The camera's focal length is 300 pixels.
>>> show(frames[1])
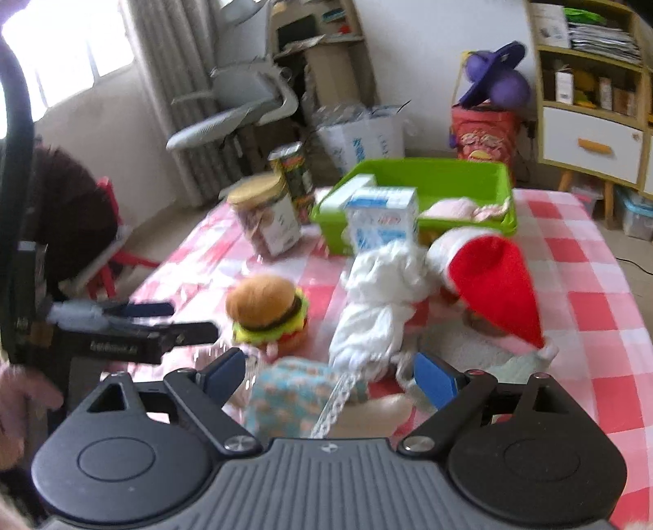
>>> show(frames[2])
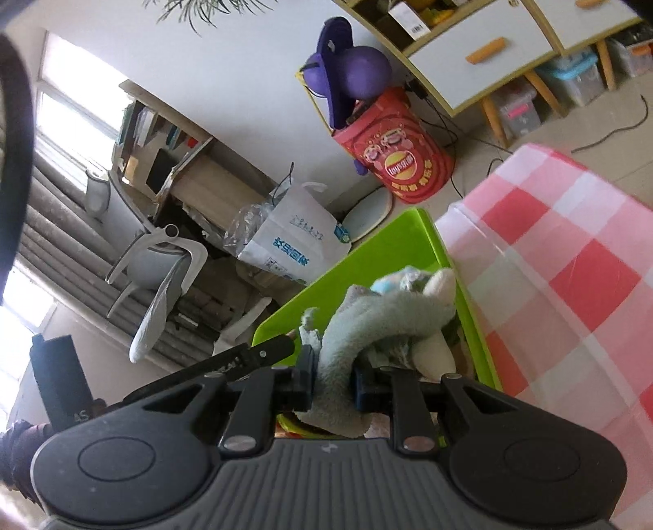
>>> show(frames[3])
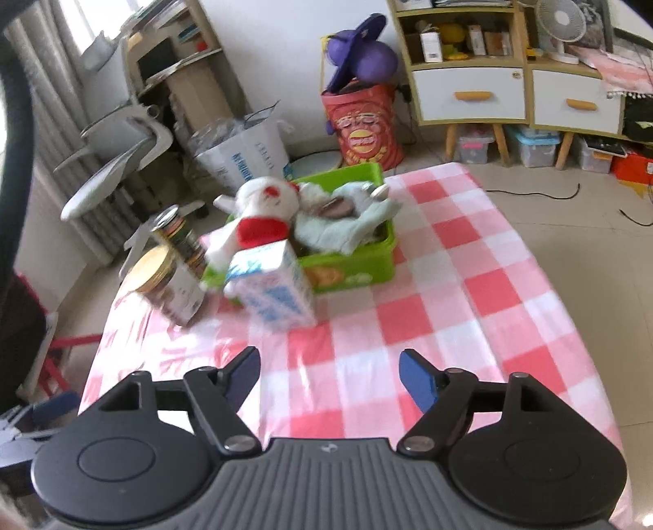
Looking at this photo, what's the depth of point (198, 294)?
17.1 in

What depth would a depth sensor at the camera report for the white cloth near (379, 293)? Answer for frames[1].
10.0 in

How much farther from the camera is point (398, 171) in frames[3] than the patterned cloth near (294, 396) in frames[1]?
35.2 in

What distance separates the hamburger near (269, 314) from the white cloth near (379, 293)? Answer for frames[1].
3.9 in

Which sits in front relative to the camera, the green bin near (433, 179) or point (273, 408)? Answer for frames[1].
Point (273, 408)

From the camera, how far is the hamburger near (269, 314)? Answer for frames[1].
10.5 in

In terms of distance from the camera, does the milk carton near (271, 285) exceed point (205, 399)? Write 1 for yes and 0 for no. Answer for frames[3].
1

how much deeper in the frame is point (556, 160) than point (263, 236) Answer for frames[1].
12.0 in

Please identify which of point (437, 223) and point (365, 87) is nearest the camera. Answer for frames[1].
Point (437, 223)

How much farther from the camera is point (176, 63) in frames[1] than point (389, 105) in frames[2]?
16.4 in

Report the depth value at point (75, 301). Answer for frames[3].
52.5 in

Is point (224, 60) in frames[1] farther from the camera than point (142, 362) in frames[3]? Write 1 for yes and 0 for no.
1

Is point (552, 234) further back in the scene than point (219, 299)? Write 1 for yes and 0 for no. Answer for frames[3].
1

